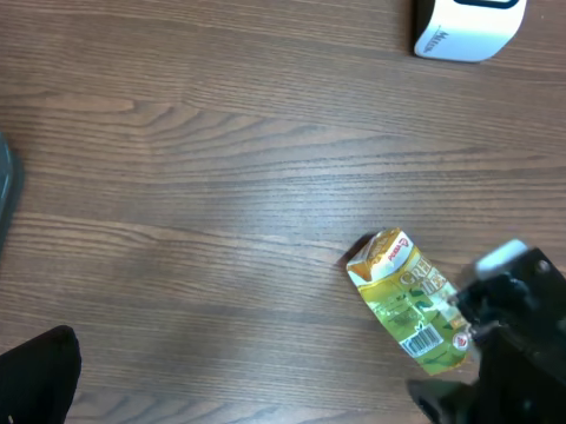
- From the camera, how far is the tea packet at (408, 309) in mm? Tell me briefly.
- Roughly 334 mm.
- What's the distance from my viewpoint to the point at (484, 401) in mm? Tell me briefly.
- Depth: 87 mm.
- How far apart, point to point, are the tea packet at (408, 309) and the point at (173, 203) in mm? Tell me briefly.
- I'd say 239 mm.
- Compute the depth of the point at (435, 322) in camera coordinates. (Unit: mm) Tell me briefly.
- It's 328 mm away.
- Looking at this photo, what's the depth of the point at (203, 295) in mm? Tell me briefly.
- The depth is 370 mm.
- Would you say the point at (173, 203) lies more than 200 mm from where the camera is? Reply YES or NO.
- YES
